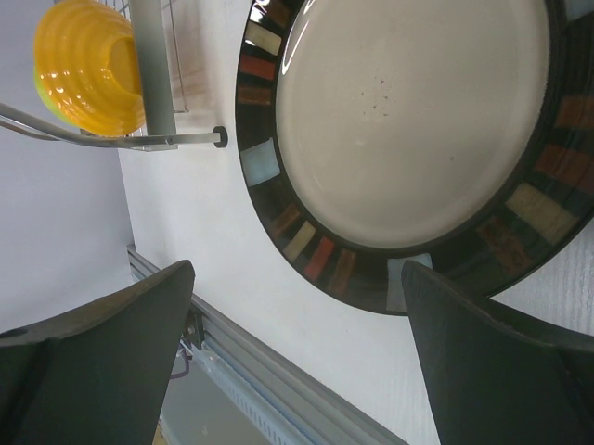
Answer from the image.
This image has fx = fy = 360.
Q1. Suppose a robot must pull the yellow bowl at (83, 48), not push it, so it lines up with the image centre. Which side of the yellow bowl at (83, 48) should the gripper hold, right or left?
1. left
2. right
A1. 2.

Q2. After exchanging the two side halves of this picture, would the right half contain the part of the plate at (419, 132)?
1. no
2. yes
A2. 1.

